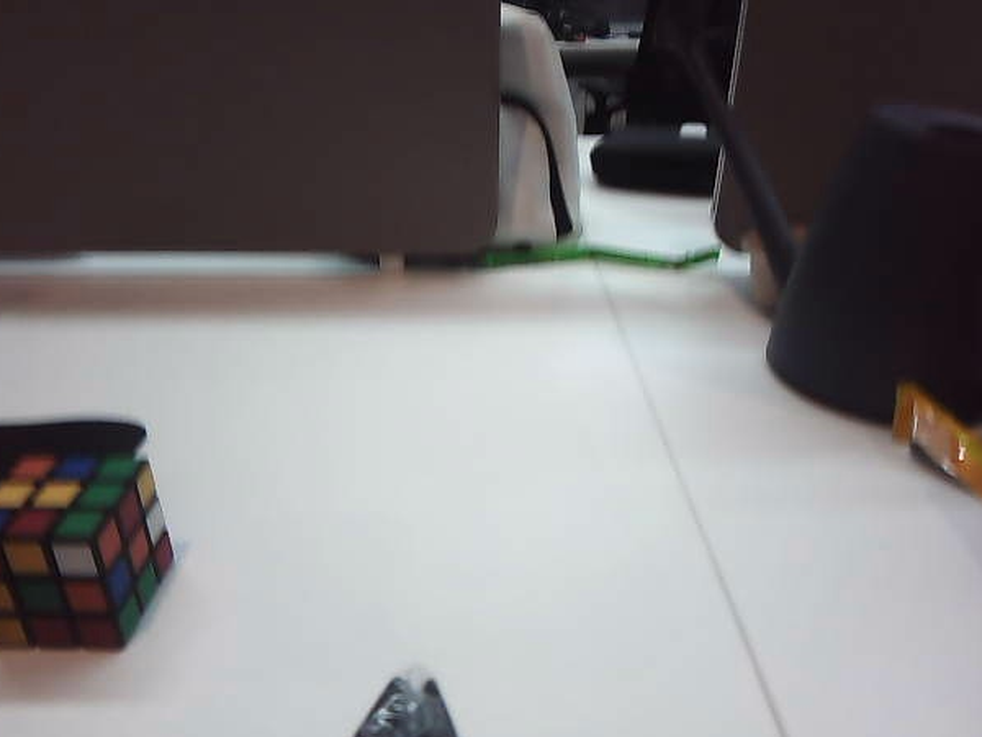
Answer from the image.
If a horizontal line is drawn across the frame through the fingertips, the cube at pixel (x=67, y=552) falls above it.
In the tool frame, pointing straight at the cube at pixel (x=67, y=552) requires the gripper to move down.
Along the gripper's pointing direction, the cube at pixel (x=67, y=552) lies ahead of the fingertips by 15 cm.
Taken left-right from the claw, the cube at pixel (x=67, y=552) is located 15 cm to the left.
